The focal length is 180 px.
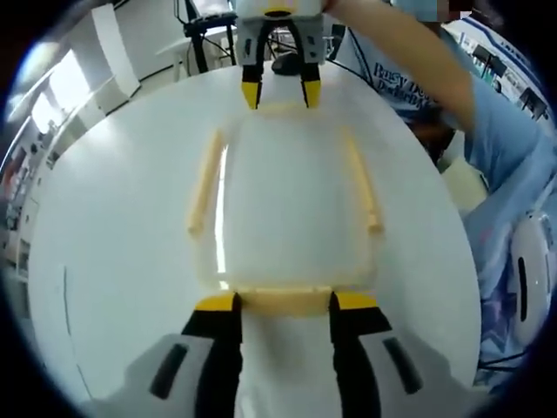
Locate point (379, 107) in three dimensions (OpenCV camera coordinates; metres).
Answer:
(0.153, -0.160, 0.232)

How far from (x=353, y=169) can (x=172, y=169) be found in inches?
7.80

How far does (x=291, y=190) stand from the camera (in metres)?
0.162

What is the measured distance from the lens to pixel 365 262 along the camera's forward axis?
0.131m

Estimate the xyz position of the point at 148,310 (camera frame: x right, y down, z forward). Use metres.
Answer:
(-0.121, 0.092, 0.111)

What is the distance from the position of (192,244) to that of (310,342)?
122 millimetres

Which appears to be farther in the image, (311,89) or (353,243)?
(311,89)

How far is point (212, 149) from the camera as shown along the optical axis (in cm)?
19.0

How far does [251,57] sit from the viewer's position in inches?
5.99

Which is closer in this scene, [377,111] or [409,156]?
[409,156]

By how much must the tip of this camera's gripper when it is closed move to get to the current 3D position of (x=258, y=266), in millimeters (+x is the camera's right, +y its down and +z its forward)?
(-16, -7, 8)

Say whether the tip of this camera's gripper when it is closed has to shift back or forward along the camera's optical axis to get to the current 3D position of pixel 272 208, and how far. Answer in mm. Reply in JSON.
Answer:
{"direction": "forward", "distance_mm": 30}

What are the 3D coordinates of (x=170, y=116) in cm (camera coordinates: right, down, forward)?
(-19.1, -15.5, 23.8)

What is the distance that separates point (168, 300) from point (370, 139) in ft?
0.883

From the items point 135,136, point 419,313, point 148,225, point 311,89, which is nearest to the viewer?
point 419,313

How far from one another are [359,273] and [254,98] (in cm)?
21.6

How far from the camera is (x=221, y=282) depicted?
0.127m

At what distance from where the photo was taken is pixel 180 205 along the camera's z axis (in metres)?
0.158

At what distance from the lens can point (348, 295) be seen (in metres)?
0.090

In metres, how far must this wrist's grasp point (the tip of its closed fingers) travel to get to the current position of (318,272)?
0.029

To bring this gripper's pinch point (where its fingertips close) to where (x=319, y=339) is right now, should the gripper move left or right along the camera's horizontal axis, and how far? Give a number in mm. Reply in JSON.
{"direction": "right", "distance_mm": 29}

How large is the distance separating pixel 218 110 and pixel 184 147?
0.081m

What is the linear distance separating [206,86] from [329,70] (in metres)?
0.255

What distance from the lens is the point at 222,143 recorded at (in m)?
0.194

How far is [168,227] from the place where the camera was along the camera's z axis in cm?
14.8

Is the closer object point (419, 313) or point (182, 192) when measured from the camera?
point (419, 313)

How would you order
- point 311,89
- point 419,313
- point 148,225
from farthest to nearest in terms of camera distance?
1. point 311,89
2. point 148,225
3. point 419,313
